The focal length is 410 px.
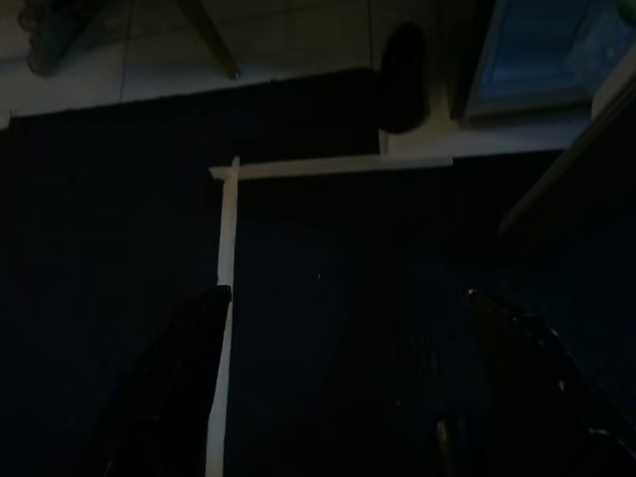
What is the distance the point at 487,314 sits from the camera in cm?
9.5

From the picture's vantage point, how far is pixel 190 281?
45.8 cm

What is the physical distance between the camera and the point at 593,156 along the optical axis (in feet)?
0.616
